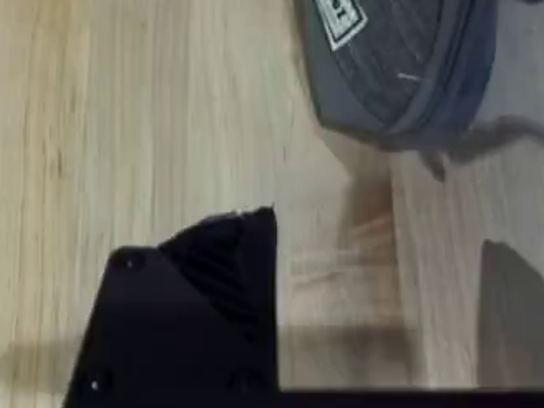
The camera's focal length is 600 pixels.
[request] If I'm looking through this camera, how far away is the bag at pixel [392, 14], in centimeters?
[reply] Roughly 22.2 centimeters.
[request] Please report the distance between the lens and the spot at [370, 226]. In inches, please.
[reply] Depth: 10.3 inches.
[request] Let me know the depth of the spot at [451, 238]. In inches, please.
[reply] 10.3 inches, roughly.
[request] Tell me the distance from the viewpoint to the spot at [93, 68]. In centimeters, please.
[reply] The depth is 27.6 centimeters.
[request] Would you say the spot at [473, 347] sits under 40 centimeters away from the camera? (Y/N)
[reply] Y
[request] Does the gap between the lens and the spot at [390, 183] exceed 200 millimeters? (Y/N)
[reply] Y
